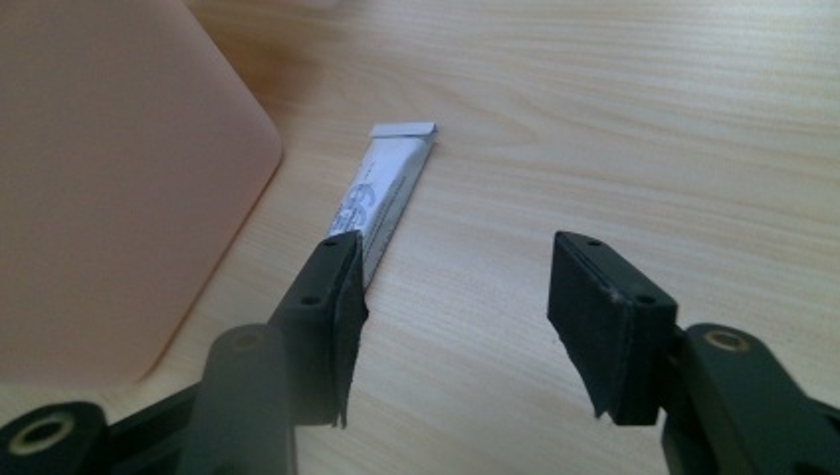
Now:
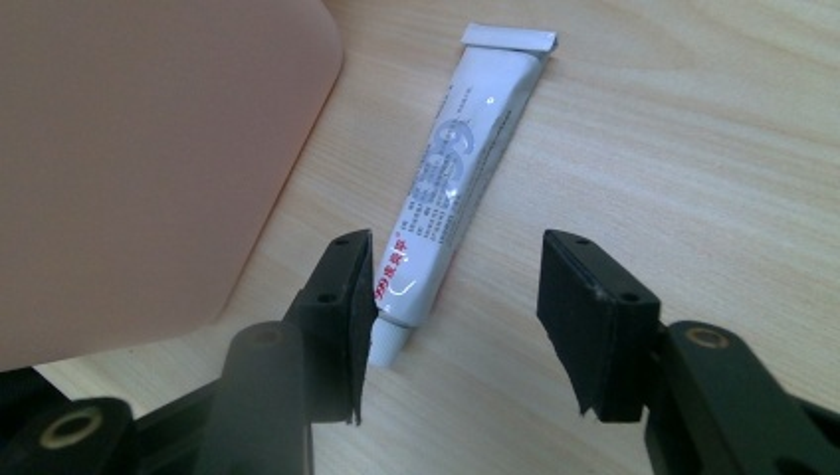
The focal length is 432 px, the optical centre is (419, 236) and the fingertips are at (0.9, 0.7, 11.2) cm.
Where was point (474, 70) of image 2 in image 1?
[377, 151]
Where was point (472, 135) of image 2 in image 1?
[374, 193]
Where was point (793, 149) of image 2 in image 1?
[614, 189]
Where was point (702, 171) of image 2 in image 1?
[553, 210]
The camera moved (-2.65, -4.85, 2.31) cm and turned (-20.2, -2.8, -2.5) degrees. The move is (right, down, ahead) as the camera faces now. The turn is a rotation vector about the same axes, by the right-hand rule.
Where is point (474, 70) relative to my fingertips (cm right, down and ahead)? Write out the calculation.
Match in image 1: (377, 151)
Lens distortion: small
Corrected for the turn = (377, 151) rotated by (20.2, 2.8, 2.5) degrees = (402, -28)
Shift in y = -28 − 70 = -98 px
Pixels from centre = -28 − 236 = -264 px
Depth = (focal length × move down − pixels from centre × move ahead) ÷ shift = (432 × (-4.85) − (-264) × 2.31) ÷ (-98) = (-2095.2 − (-609.84)) ÷ (-98) = -1485.36 ÷ (-98) = 15.2 cm
Right of the camera = (x − centre x) × depth ÷ focal length = (474 − 419) × 15.2 ÷ 432 = 1.9 cm
Down from the camera = (y − centre y) × depth ÷ focal length = (70 − 236) × 15.2 ÷ 432 = -5.8 cm
From the fingertips = (right, down, depth) − fingertips = (1.9, -5.8, 15.2) − (0.9, 0.7, 11.2) = (1.0, -6.5, 4.0) cm
Between the fingers? no
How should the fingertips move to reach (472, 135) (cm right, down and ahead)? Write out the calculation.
Match in image 1: (374, 193)
Lens distortion: small
Corrected for the turn = (374, 193) rotated by (20.2, 2.8, 2.5) degrees = (398, 25)
Shift in y = 25 − 135 = -110 px
Pixels from centre = 25 − 236 = -211 px
Depth = (focal length × move down − pixels from centre × move ahead) ÷ shift = (432 × (-4.85) − (-211) × 2.31) ÷ (-110) = (-2095.2 − (-487.41)) ÷ (-110) = -1607.79 ÷ (-110) = 14.6 cm
Right of the camera = (x − centre x) × depth ÷ focal length = (472 − 419) × 14.6 ÷ 432 = 1.8 cm
Down from the camera = (y − centre y) × depth ÷ focal length = (135 − 236) × 14.6 ÷ 432 = -3.4 cm
From the fingertips = (right, down, depth) − fingertips = (1.8, -3.4, 14.6) − (0.9, 0.7, 11.2) = (0.9, -4.1, 3.4) cm
Between the fingers? no
